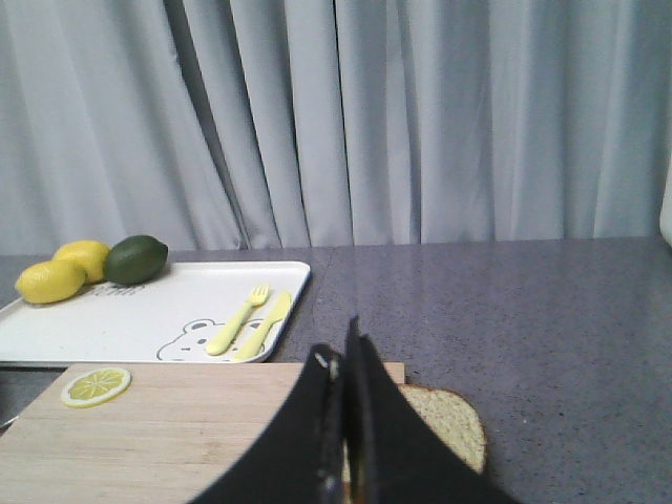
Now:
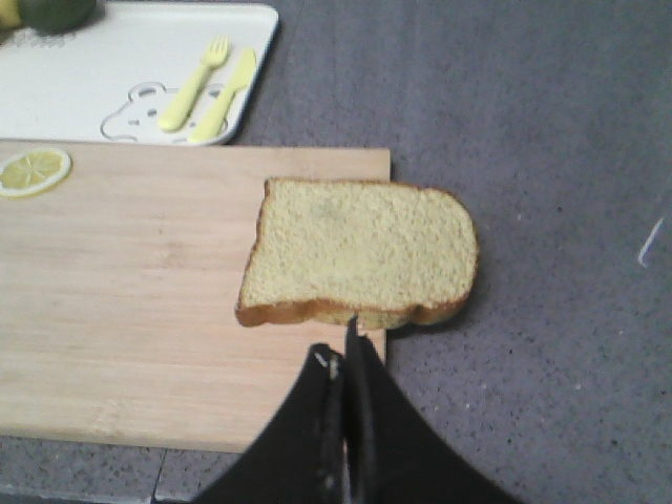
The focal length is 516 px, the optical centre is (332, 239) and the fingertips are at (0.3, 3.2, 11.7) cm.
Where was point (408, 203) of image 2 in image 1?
[421, 401]
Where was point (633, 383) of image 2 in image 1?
out of view
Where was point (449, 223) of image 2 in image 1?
[458, 418]
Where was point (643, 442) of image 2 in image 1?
out of view
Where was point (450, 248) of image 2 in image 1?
[461, 439]
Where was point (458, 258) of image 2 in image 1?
[468, 448]
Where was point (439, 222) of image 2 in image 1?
[449, 417]
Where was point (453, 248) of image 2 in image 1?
[462, 439]
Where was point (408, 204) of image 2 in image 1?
[421, 402]
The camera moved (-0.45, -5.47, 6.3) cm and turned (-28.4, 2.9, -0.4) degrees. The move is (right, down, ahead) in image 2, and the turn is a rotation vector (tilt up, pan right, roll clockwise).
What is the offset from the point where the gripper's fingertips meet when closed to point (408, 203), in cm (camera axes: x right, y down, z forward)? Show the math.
Match in image 1: (421, 401)
Lens distortion: small
With the camera's turn undone = (421, 401) rotated by (28.4, -2.9, 0.4) degrees = (391, 139)
Parallax in y = 139 - 203 = -64 px
Pixels from centre = 139 - 239 = -100 px
Depth = (focal length * move down - pixels from centre * move ahead) / parallax = (516 * (-5.47) - (-100) * 6.3) / (-64) = (-2822.52 - (-630)) / (-64) = -2192.52 / (-64) = 34.3 cm
Right of the camera = (x - centre x) * depth / focal length = (408 - 332) * 34.3 / 516 = 5.1 cm
Down from the camera = (y - centre y) * depth / focal length = (203 - 239) * 34.3 / 516 = -2.4 cm
From the fingertips = (right, down, depth) - fingertips = (5.1, -2.4, 34.3) - (0.3, 3.2, 11.7) = (4.8, -5.6, 22.6) cm
Between the fingers? no
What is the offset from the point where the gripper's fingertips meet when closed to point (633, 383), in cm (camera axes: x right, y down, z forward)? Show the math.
Match in image 1: out of view, so can't triangulate
Depth ≈ 28.9 cm
Right of the camera ≈ 16.7 cm
Down from the camera ≈ 8.0 cm
From the fingertips = (right, down, depth) - fingertips = (16.7, 8.0, 28.9) - (0.3, 3.2, 11.7) = (16.4, 4.8, 17.2) cm
Between the fingers? no
